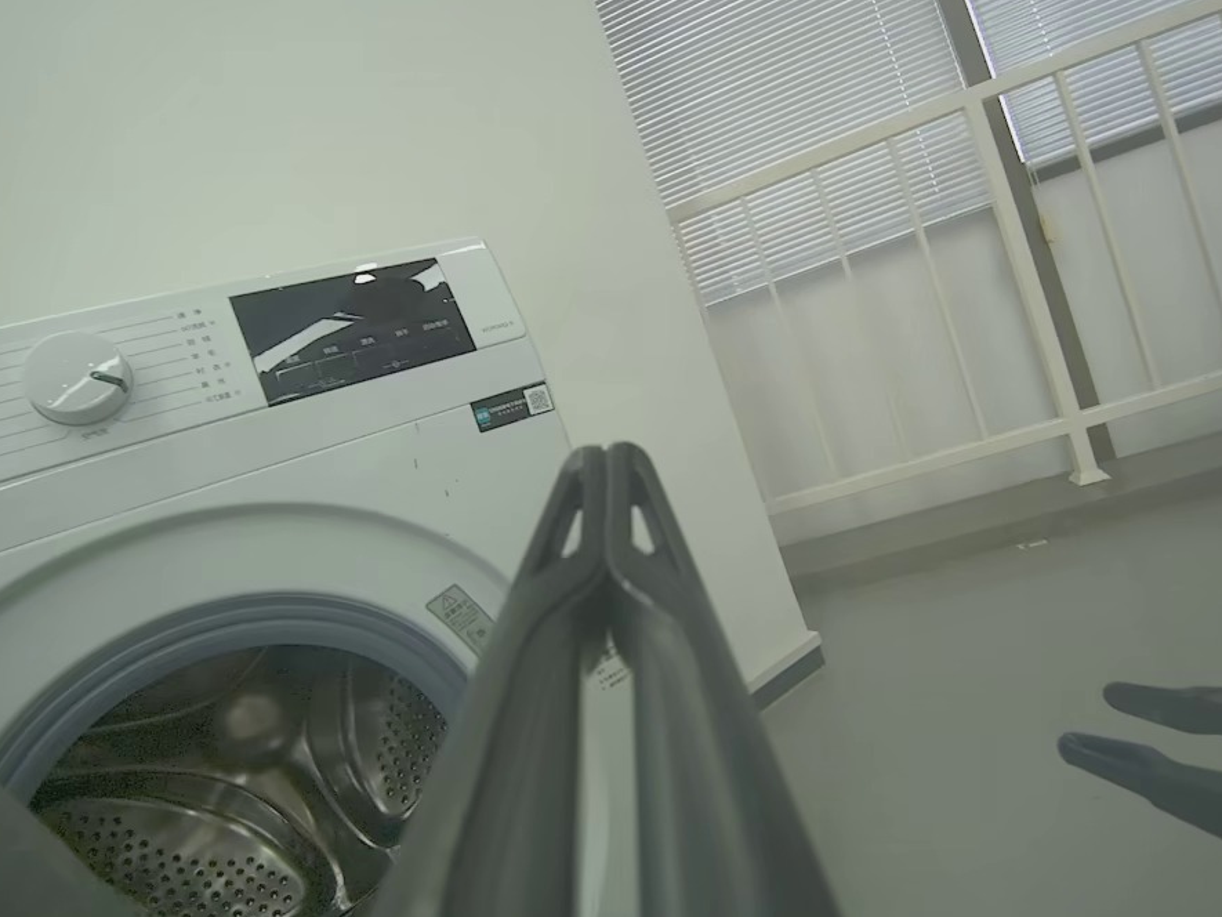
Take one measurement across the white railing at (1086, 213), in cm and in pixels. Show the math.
Real span ≈ 88.9 cm
Edges: (1029, 65), (1161, 406)
Apparent span = √((1161 − 1029)² + (406 − 65)²) = 366 px
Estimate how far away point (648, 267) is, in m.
1.292
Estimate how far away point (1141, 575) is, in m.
1.294
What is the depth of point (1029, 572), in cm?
148.1
